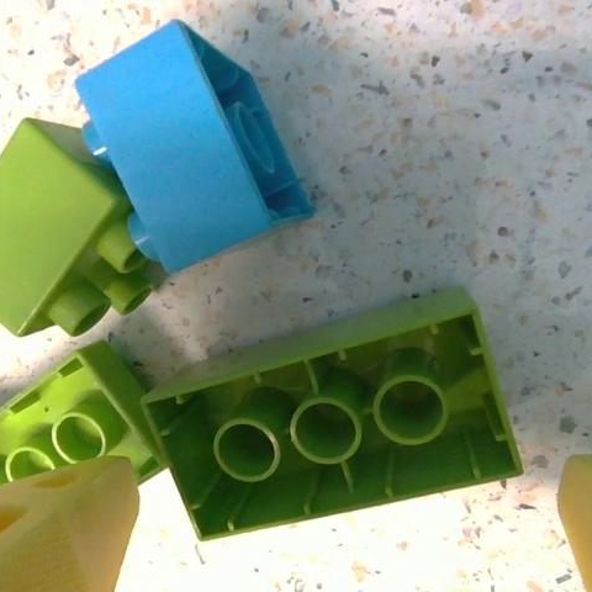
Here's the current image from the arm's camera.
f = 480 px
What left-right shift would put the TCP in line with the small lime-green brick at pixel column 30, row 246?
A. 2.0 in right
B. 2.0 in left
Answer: B.
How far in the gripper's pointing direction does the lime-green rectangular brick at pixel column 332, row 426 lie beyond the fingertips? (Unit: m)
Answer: 0.007 m
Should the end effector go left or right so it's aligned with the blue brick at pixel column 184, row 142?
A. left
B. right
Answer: A.
